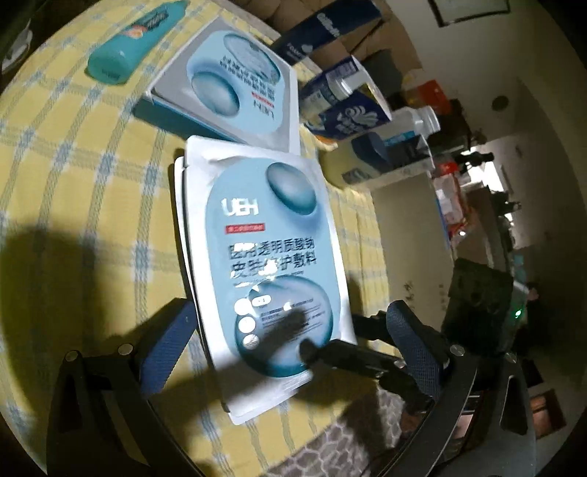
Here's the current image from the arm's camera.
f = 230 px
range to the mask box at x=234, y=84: 144 millimetres.
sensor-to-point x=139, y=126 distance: 105 millimetres.
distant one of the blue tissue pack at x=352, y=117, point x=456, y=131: Point x=456, y=131.
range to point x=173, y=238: 112 millimetres.
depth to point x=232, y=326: 111 millimetres.
